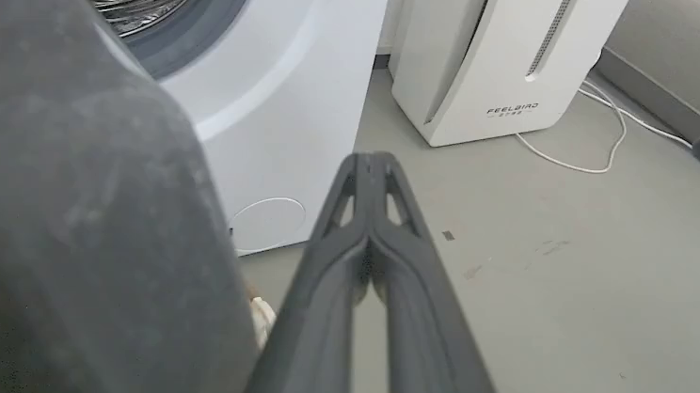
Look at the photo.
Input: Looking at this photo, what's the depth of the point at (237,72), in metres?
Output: 0.48 metres
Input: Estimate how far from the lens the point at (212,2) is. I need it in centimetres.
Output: 43 centimetres
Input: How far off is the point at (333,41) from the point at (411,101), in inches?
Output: 22 inches
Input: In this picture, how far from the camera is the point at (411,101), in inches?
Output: 40 inches
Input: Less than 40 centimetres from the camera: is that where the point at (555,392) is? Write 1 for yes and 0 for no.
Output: 0
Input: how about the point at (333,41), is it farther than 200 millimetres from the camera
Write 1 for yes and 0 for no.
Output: 1
